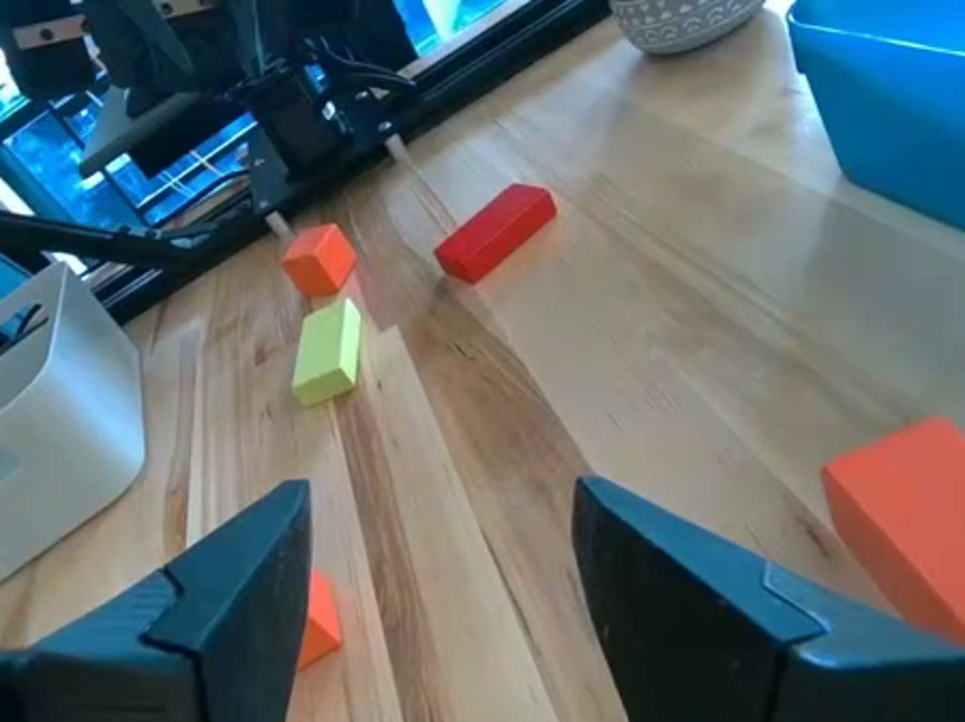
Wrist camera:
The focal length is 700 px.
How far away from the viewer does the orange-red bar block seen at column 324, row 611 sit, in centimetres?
About 24.0cm.

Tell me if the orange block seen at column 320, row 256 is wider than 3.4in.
No.

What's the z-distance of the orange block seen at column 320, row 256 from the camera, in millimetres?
About 403mm.

